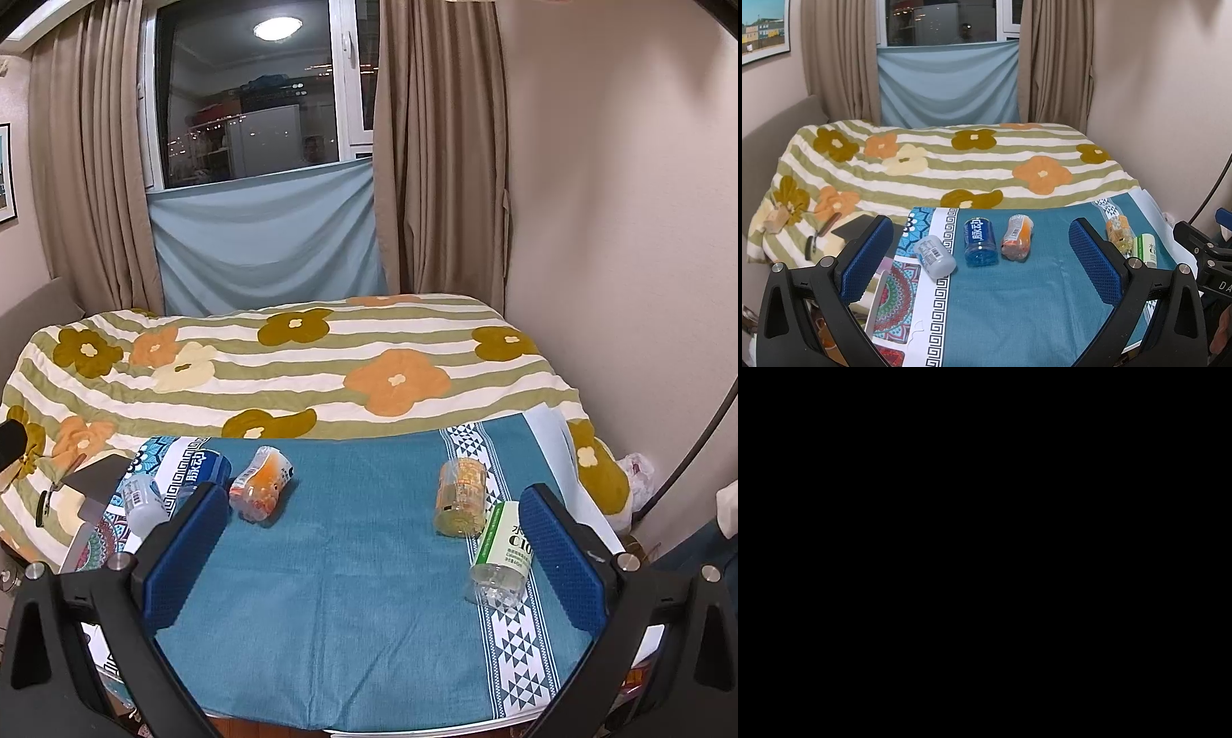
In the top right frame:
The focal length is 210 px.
**Question:** width of the blue cup at (980, 241)? (in centimeters) Just the number.
**Answer:** 5.9

**Question:** Which is farther from the spot the photo was taken from, the yellow-orange cup at (1118, 233) or the blue cloth at (1017, 305)?
**Answer:** yellow-orange cup

